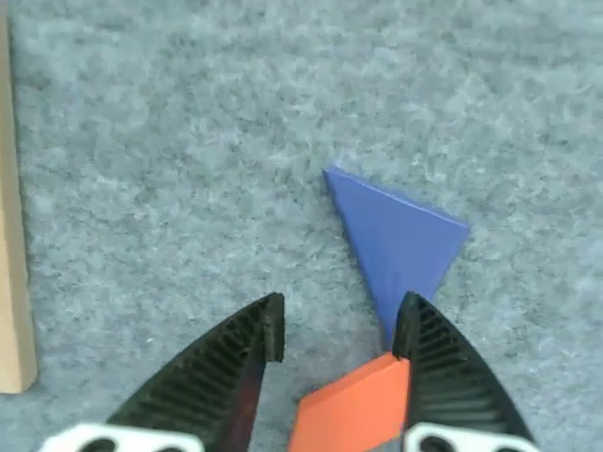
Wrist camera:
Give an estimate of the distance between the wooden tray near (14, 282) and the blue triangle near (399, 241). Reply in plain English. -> From the wooden tray near (14, 282) to the blue triangle near (399, 241) it is 0.119 m.
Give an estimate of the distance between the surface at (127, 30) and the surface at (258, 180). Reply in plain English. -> From the surface at (127, 30) to the surface at (258, 180) it is 0.055 m.
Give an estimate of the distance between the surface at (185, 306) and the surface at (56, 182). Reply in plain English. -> From the surface at (185, 306) to the surface at (56, 182) it is 0.055 m.
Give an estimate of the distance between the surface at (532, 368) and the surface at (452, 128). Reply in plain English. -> From the surface at (532, 368) to the surface at (452, 128) it is 0.087 m.
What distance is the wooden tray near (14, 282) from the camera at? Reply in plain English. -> Seen from the camera, the wooden tray near (14, 282) lies at a depth of 0.132 m.
